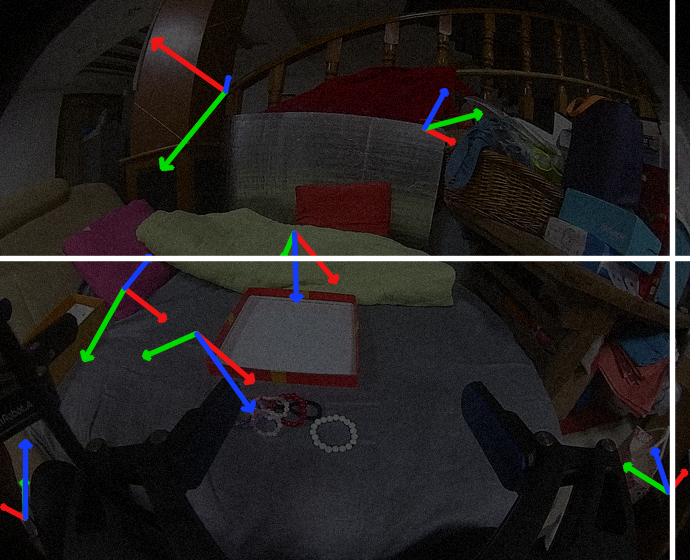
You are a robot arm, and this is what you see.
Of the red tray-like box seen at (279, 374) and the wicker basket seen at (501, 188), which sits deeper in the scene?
The wicker basket.
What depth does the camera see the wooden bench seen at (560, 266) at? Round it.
41 centimeters.
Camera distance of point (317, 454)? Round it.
31 centimeters.
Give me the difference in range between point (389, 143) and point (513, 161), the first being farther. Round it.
39 centimeters.
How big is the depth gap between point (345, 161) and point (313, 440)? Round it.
71 centimeters.
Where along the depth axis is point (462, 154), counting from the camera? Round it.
65 centimeters.
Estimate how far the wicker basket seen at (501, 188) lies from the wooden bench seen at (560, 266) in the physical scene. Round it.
37 centimeters.
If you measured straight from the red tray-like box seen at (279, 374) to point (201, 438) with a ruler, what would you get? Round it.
35 centimeters.
